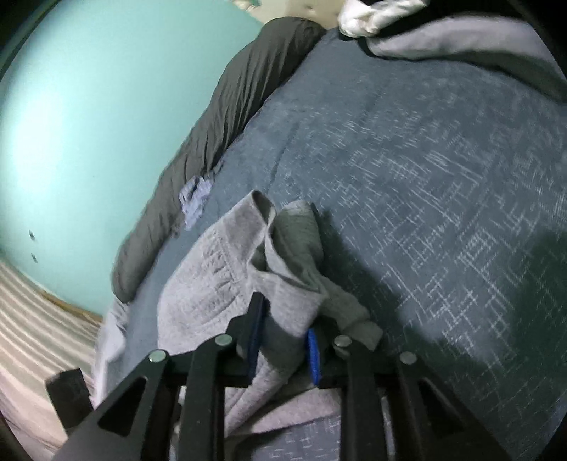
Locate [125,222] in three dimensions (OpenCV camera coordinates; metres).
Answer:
(-1.008, -0.149, 1.107)

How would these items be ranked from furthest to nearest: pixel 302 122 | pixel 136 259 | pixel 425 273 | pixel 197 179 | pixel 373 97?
pixel 136 259 → pixel 197 179 → pixel 302 122 → pixel 373 97 → pixel 425 273

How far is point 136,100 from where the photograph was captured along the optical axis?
0.735 m

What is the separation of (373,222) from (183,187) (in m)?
0.844

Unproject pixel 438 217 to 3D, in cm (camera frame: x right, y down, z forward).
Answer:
(10.5, -1.9, 11.9)

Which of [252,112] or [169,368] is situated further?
[252,112]

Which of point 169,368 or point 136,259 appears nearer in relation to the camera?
point 169,368

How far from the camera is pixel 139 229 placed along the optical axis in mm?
941

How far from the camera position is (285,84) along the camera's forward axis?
2.034ft

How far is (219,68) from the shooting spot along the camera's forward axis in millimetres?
771

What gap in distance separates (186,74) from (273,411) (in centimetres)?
124.4

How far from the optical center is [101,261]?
47.24 inches

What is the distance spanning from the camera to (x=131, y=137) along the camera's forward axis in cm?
84.8

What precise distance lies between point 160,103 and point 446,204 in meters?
1.222

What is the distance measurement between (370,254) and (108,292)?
200.6cm

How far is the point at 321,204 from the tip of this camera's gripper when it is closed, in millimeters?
138

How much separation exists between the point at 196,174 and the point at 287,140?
0.542 m

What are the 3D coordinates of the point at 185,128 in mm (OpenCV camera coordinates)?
(-505, -601, 920)

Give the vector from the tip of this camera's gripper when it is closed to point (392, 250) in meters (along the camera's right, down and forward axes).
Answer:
(0.076, -0.033, 0.013)

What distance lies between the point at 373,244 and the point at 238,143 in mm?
685

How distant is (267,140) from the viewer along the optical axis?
47.8cm

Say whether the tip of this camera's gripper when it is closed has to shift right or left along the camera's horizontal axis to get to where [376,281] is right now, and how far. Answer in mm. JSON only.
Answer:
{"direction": "right", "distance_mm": 65}

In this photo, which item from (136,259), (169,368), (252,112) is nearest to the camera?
(169,368)

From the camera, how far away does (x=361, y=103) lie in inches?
9.72

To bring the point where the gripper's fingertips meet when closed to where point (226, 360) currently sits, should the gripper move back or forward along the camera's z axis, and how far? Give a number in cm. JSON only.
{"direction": "back", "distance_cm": 5.2}

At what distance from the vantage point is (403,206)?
14.8cm

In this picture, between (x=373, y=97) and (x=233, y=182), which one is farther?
(x=233, y=182)
